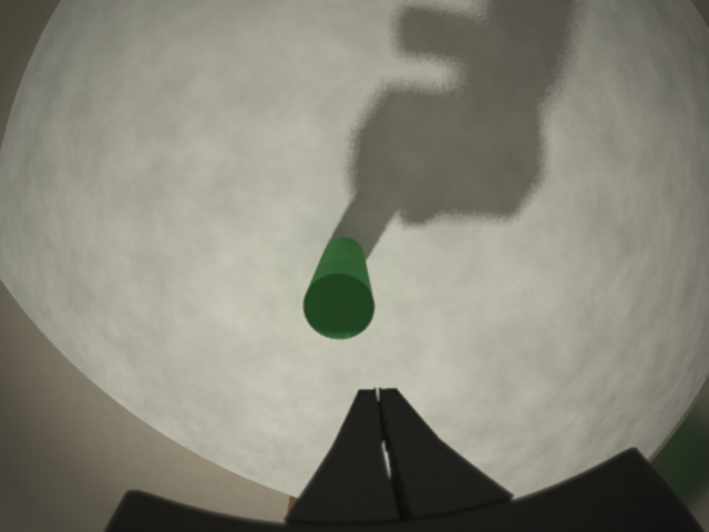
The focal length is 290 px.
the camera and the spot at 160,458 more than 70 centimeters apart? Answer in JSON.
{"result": true}
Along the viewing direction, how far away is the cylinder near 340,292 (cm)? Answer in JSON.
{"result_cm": 12}
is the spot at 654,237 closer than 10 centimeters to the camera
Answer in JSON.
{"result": false}
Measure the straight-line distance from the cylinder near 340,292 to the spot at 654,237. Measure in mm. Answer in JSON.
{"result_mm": 353}
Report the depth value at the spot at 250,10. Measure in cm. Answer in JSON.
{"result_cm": 15}
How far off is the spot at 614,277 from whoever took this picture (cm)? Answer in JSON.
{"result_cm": 21}
